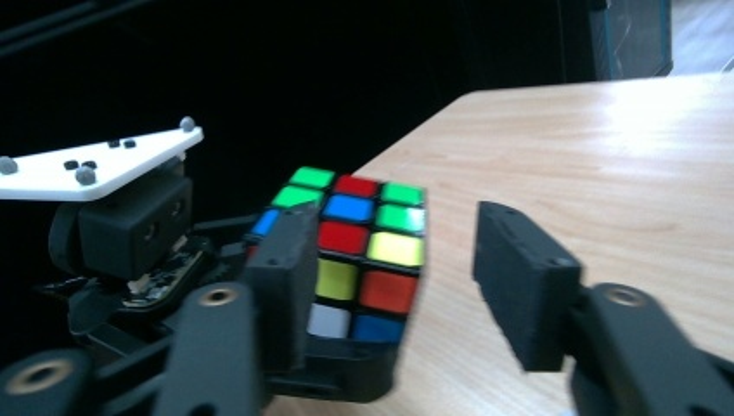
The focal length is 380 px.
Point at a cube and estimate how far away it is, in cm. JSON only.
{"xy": [354, 252], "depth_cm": 12.2}
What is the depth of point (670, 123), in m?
0.339
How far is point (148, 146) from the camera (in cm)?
14.6
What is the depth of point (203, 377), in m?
0.050
